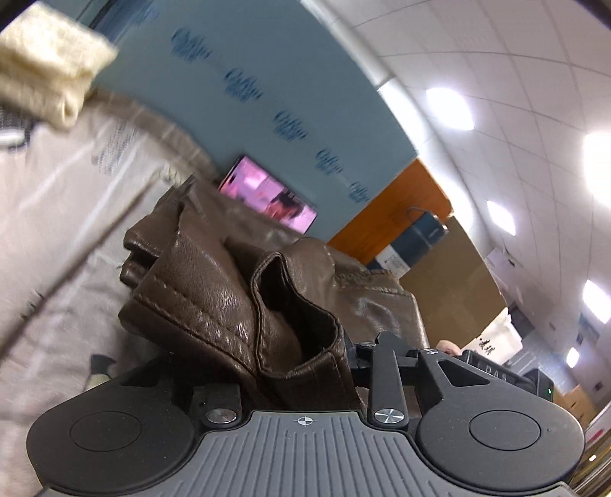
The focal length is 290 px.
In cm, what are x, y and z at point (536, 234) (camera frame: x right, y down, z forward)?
(312.5, -38.3, 297.8)

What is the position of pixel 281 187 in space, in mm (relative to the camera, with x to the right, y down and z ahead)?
(-36, -105, 390)

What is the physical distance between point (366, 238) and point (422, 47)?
3137 millimetres

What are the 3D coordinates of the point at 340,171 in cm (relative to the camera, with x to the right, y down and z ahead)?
(5.1, -13.9, 41.9)

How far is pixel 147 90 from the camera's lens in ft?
0.81

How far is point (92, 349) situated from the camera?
0.09 m

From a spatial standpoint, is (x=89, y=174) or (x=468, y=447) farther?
(x=89, y=174)

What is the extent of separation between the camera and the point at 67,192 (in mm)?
133

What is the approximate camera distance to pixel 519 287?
4.29 m

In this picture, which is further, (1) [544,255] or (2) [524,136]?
(1) [544,255]

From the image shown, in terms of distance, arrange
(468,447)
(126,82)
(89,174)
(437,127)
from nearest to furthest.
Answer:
(468,447) < (89,174) < (126,82) < (437,127)

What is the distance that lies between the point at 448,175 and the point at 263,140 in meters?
4.63

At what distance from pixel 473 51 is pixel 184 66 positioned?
2748mm

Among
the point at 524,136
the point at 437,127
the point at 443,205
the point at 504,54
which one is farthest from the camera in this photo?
the point at 437,127

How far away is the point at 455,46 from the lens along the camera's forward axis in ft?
6.09

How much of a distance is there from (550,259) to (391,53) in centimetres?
353.6

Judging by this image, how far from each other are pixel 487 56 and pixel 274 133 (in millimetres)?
2595

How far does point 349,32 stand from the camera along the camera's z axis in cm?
306.8

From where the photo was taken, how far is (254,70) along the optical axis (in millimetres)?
279

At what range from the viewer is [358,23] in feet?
9.11

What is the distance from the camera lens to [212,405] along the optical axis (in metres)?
0.07

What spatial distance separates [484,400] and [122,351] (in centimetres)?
13.7

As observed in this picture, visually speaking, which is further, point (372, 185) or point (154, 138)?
point (372, 185)
